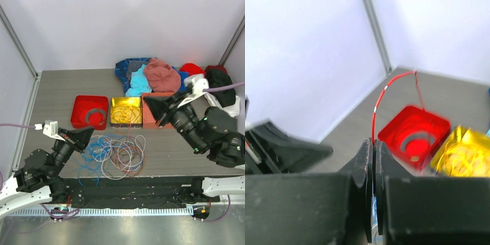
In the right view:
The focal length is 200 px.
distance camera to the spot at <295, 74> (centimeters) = 75
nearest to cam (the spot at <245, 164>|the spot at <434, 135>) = spot at <245, 164>
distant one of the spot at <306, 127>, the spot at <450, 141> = spot at <306, 127>
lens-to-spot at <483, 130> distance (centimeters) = 61
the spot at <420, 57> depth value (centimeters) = 88
